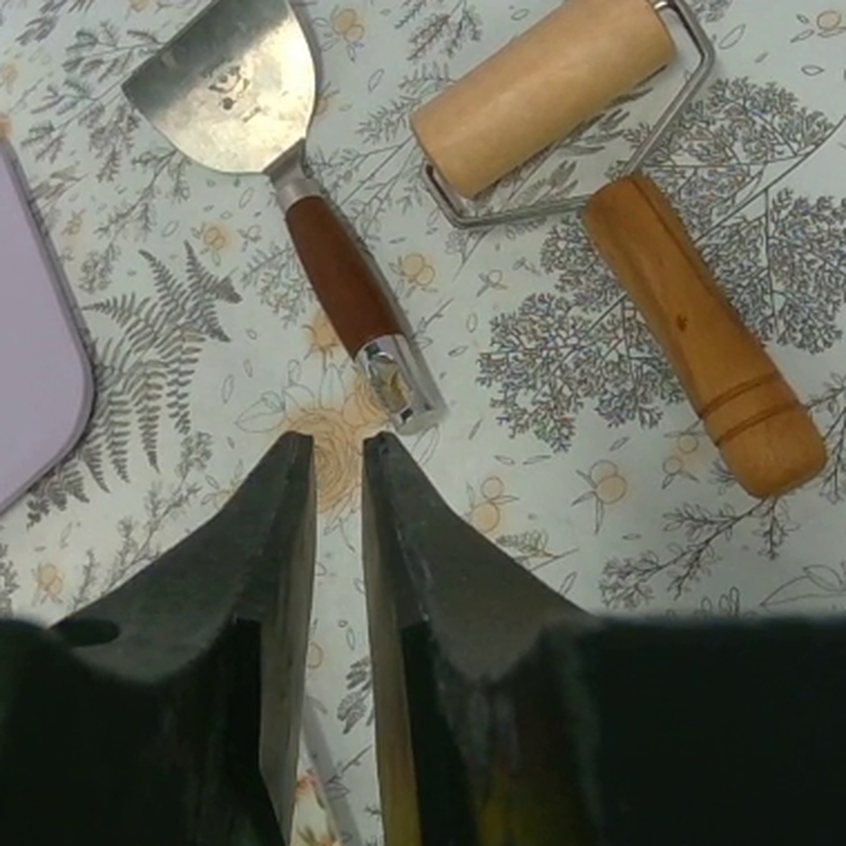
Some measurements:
Whats the length of the handle at pixel (762, 431)
Tell me briefly. Answer: Probably 114 mm.
What depth does the camera see the handle at pixel (762, 431) at? Tell me briefly. Answer: Roughly 290 mm.
Does the width of the handle at pixel (762, 431) exceed 40 mm? Answer: no
